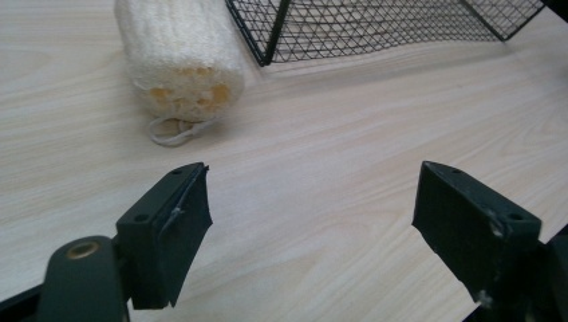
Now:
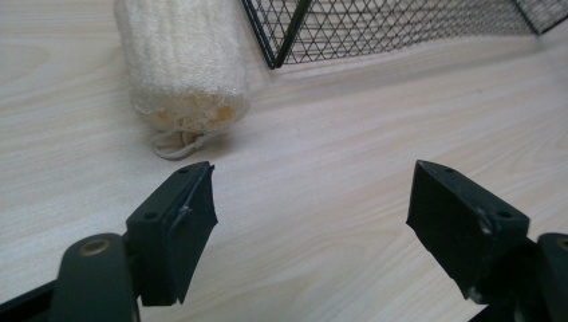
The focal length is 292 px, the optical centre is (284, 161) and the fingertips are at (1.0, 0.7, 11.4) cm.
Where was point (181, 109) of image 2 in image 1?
[179, 85]
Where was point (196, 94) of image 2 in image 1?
[193, 66]
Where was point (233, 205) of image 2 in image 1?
[232, 188]
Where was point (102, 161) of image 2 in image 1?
[100, 148]
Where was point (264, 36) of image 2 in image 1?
[253, 40]
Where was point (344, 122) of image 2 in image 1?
[335, 113]
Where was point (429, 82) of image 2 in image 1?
[411, 79]
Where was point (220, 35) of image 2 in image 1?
[214, 20]
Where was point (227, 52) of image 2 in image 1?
[221, 34]
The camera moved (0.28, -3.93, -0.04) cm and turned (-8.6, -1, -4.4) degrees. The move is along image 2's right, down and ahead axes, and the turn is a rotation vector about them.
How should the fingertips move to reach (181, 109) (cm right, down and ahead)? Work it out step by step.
Match in image 1: (179, 85)
Lens distortion: small
Without the rotation = (179, 85) rotated by (8.6, 1, 4.4) degrees = (187, 28)
Parallax in y = 28 - 109 = -81 px
Pixels from centre = 28 - 161 = -133 px
Depth = (focal length * move down - pixels from centre * move ahead) / parallax = (292 * (-3.93) - (-133) * (-0.04)) / (-81) = (-1147.56 - 5.32) / (-81) = -1152.88 / (-81) = 14.2 cm
Right of the camera = (x - centre x) * depth / focal length = (181 - 284) * 14.2 / 292 = -5.0 cm
Down from the camera = (y - centre y) * depth / focal length = (109 - 161) * 14.2 / 292 = -2.5 cm
From the fingertips = (right, down, depth) - fingertips = (-5.0, -2.5, 14.2) - (1.0, 0.7, 11.4) = (-6.0, -3.2, 2.8) cm
Between the fingers? no
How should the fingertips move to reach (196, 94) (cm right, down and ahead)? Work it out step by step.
Match in image 1: (193, 66)
Lens distortion: small
Without the rotation = (193, 66) rotated by (8.6, 1, 4.4) degrees = (203, 8)
Parallax in y = 8 - 94 = -86 px
Pixels from centre = 8 - 161 = -153 px
Depth = (focal length * move down - pixels from centre * move ahead) / parallax = (292 * (-3.93) - (-153) * (-0.04)) / (-86) = (-1147.56 - 6.12) / (-86) = -1153.68 / (-86) = 13.4 cm
Right of the camera = (x - centre x) * depth / focal length = (196 - 284) * 13.4 / 292 = -4.0 cm
Down from the camera = (y - centre y) * depth / focal length = (94 - 161) * 13.4 / 292 = -3.1 cm
From the fingertips = (right, down, depth) - fingertips = (-4.0, -3.1, 13.4) - (1.0, 0.7, 11.4) = (-5.0, -3.8, 2.0) cm
Between the fingers? no
